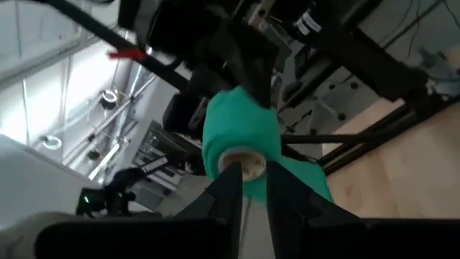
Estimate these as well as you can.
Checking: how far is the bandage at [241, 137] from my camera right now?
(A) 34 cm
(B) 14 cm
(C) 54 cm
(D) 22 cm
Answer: B
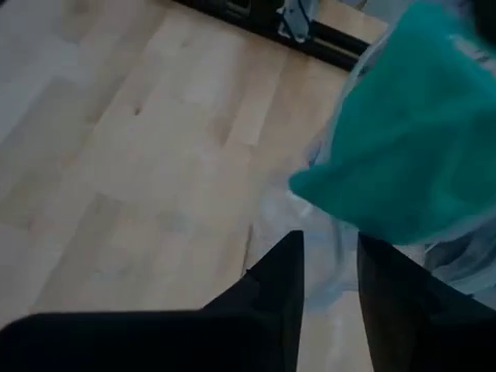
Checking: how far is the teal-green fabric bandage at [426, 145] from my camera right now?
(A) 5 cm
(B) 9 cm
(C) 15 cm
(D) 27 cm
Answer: B
